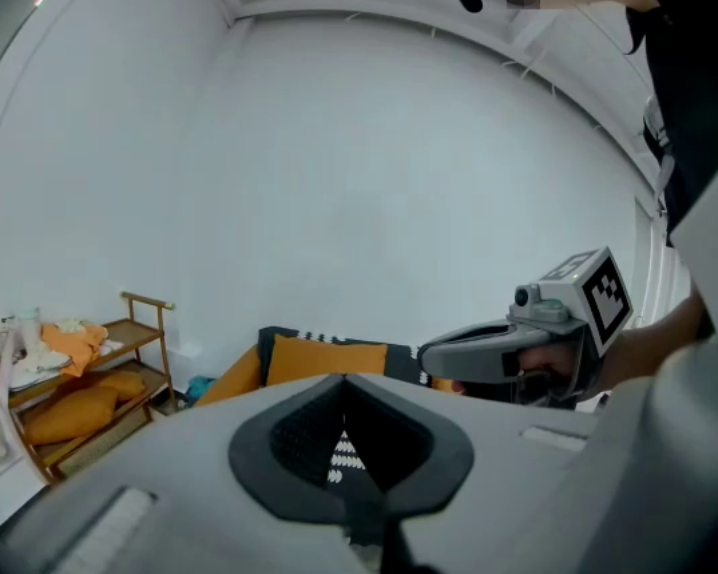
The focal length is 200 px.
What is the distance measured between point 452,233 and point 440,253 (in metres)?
0.13

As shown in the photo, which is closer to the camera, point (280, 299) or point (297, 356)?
point (297, 356)

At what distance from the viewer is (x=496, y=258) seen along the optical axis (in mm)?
1062

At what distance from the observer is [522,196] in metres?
1.03

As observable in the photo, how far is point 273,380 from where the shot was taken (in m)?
0.80

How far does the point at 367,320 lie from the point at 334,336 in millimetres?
189

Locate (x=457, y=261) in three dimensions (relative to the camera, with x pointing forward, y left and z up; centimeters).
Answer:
(104.9, -54.3, 13.5)

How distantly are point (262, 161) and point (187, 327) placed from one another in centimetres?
107.0

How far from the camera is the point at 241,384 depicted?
71.1 centimetres

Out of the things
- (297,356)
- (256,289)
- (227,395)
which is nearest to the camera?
(227,395)

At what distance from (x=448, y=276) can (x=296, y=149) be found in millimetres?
1074

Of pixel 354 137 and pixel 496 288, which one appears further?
pixel 496 288

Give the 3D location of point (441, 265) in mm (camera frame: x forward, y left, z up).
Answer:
(1046, -446, 112)

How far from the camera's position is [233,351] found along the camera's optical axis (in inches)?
40.38

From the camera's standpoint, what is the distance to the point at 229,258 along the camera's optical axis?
95.7 cm

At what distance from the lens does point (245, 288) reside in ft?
3.24

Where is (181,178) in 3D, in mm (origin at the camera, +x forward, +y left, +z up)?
(827, 1026, 625)

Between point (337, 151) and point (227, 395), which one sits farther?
point (337, 151)

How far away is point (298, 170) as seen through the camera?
36.73 inches

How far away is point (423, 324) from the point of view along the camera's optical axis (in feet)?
3.53

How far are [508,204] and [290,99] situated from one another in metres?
1.44

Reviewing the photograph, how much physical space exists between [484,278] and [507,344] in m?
1.14

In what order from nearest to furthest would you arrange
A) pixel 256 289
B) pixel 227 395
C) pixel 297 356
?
pixel 227 395 < pixel 297 356 < pixel 256 289
